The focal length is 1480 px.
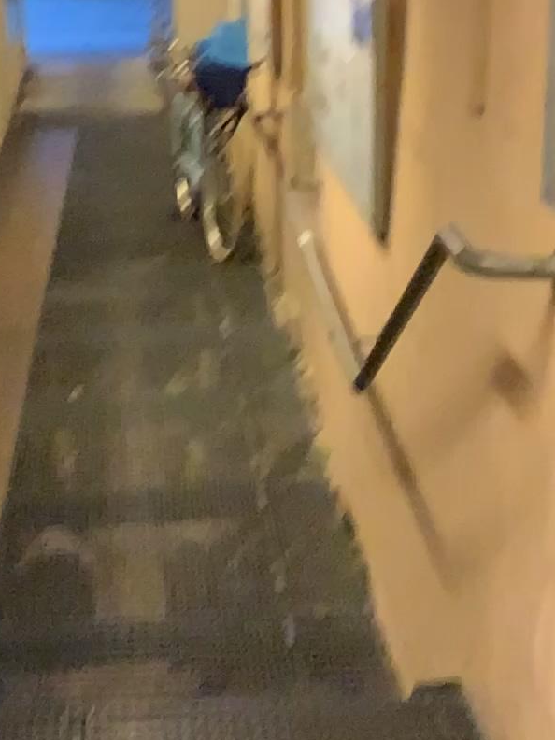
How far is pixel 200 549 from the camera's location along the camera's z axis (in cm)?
484

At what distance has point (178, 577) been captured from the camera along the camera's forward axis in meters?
4.70

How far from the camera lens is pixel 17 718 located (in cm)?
307

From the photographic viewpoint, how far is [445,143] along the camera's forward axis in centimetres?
362

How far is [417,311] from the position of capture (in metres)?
3.84

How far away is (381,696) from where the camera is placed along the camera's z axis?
3.26 meters

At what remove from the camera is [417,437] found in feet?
13.0
